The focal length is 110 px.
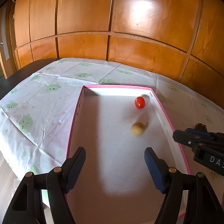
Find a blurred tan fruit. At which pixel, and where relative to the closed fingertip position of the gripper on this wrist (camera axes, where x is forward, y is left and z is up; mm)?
(137, 129), offset (54, -43, 14)

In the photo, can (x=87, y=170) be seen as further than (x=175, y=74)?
No

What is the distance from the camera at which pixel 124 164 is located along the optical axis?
15.4 centimetres

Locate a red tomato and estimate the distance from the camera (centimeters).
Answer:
(140,102), 24.1 centimeters

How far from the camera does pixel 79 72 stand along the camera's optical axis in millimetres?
383

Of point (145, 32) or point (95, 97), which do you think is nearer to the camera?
point (95, 97)

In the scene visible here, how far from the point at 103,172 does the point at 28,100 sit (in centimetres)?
30.5

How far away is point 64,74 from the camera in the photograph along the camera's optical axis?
373 mm

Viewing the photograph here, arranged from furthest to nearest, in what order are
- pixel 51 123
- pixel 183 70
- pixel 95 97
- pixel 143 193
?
pixel 183 70, pixel 95 97, pixel 51 123, pixel 143 193

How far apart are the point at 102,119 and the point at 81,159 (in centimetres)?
12.7

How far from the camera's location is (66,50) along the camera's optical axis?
549 millimetres

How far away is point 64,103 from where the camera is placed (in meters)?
0.252

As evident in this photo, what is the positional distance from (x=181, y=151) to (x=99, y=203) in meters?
0.157

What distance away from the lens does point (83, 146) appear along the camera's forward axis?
0.171 metres

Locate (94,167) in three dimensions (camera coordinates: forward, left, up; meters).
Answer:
(0.147, 0.028, -0.086)

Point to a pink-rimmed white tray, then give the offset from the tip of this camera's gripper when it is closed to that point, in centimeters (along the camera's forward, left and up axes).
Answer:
[74,118], offset (5.5, 7.1, 3.3)

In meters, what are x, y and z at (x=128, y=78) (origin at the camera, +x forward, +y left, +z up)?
(0.366, -0.057, 0.121)

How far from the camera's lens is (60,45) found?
535 millimetres

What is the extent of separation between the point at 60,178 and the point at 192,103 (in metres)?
0.444

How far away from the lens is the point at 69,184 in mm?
61
